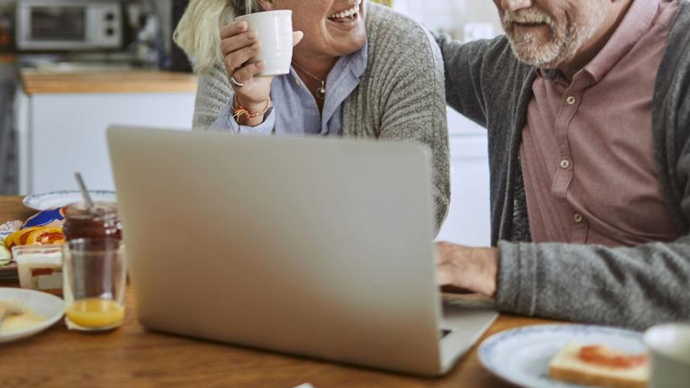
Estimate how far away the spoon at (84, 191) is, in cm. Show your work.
Edge pixels: (76, 171), (92, 211)
Actual span across the line of sight: about 5.2 cm
Apparent span = sqrt((92 - 76)^2 + (211 - 171)^2) = 43 px
Focal length: about 890 px
Depth = focal length * actual span / apparent span = 890 * 5.2 / 43 = 107.6 cm
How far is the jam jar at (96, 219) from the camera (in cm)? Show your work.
Edge pixels: (63, 223), (120, 222)
Actual span across the line of sight: about 6.8 cm
Apparent span = sqrt((120 - 63)^2 + (223 - 222)^2) = 57 px
Depth = focal length * actual span / apparent span = 890 * 6.8 / 57 = 106.2 cm
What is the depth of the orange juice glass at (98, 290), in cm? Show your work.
Edge pixels: (94, 239), (94, 331)
Actual span across the line of sight: about 10.5 cm
Apparent span = 331 - 239 = 92 px
Depth = focal length * actual span / apparent span = 890 * 10.5 / 92 = 101.6 cm
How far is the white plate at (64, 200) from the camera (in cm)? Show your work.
Edge pixels: (23, 204), (115, 193)
Actual span across the line of sight: about 17.3 cm
Apparent span = sqrt((115 - 23)^2 + (204 - 193)^2) = 93 px
Depth = focal length * actual span / apparent span = 890 * 17.3 / 93 = 165.6 cm
